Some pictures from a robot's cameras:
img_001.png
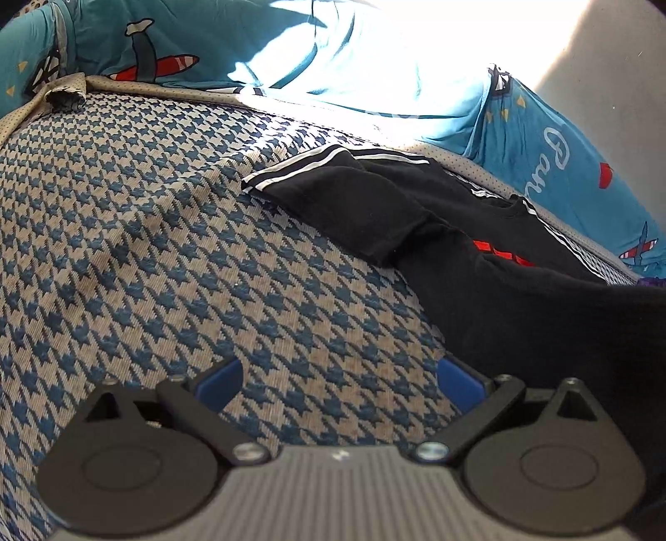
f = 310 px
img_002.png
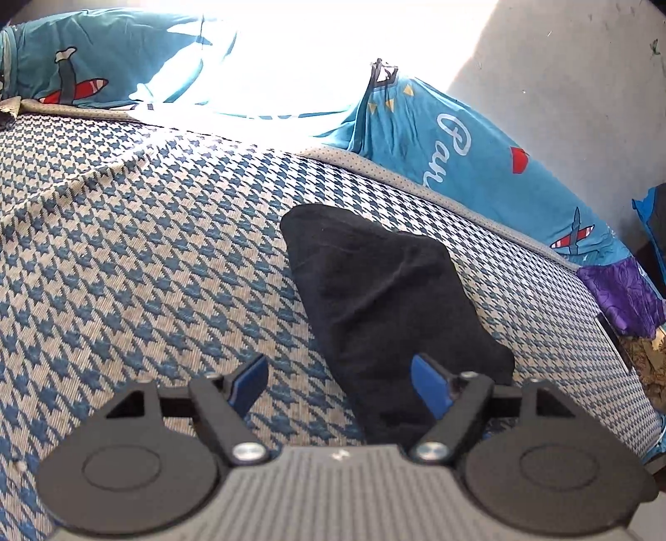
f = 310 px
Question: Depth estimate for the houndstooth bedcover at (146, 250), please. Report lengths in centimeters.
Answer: 21.6cm

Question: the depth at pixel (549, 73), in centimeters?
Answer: 43.4cm

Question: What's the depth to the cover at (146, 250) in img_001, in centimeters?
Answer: 19.5cm

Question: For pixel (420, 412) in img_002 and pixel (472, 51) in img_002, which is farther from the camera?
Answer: Pixel (472, 51) in img_002

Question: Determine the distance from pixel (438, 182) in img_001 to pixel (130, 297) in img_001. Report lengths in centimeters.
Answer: 34.5cm

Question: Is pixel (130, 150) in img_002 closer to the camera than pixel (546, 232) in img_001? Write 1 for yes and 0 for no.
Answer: 1

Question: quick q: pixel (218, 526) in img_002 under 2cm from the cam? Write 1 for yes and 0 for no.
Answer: 0

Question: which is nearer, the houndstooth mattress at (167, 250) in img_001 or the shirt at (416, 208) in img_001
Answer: The houndstooth mattress

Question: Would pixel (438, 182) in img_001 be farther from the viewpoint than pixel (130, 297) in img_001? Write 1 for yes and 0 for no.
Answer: 1

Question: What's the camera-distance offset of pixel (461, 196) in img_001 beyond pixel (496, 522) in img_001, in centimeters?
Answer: 31.5cm

